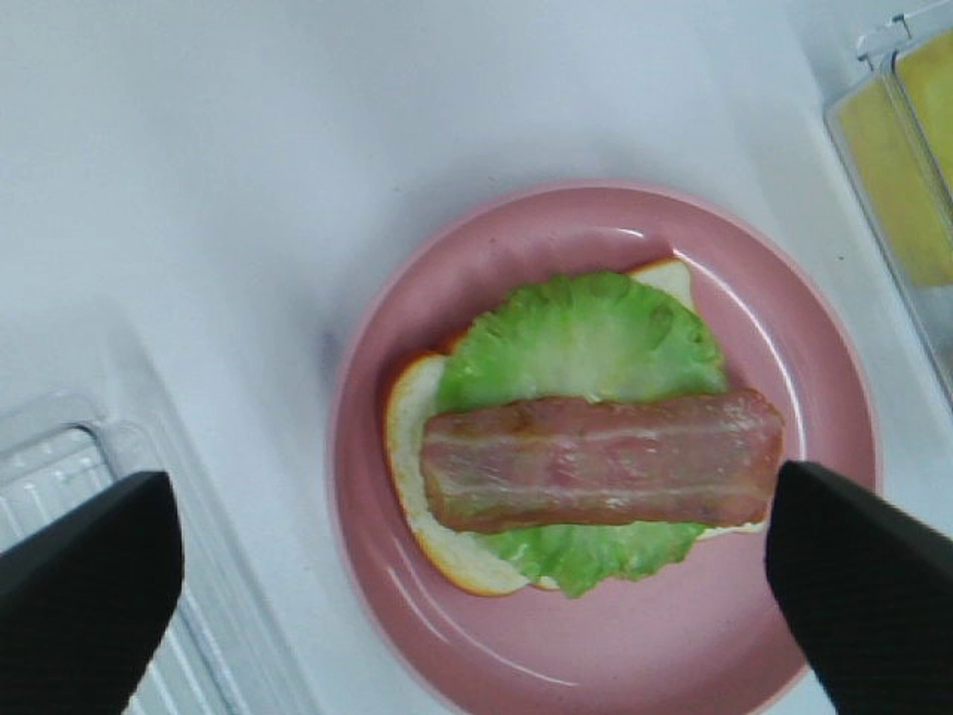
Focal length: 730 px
how far do I still have to push forward to be even with the pink plate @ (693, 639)
[cm] No need to be exact. 13 cm
how far do I still have to push forward to be even with the bacon
[cm] No need to be exact. 13 cm
how far do I still have to push forward to be even with the lettuce @ (597, 335)
[cm] No need to be exact. 15 cm
How far is the pink plate displaced sideways from the gripper fingers? [cm] No need to be exact. 9 cm to the right
In the wrist camera, up or down from the end effector centerline, how far is the pink plate? [cm] No need to be exact. 15 cm down
